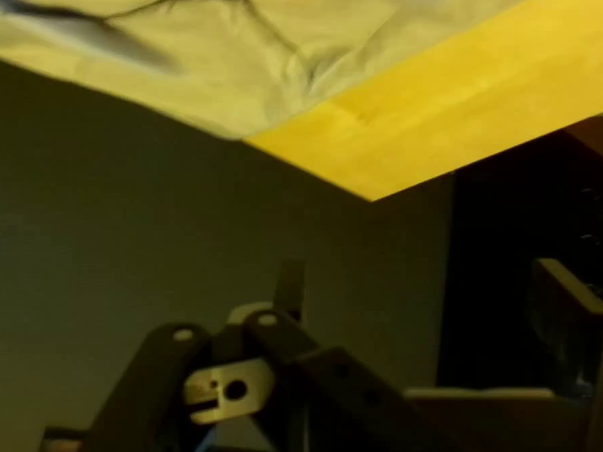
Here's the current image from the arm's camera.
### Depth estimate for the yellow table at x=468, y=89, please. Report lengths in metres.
roughly 0.366m

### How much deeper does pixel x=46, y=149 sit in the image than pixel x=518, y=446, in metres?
roughly 1.429m

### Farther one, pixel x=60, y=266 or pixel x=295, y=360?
pixel x=60, y=266

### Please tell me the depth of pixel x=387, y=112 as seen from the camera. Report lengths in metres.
roughly 0.409m

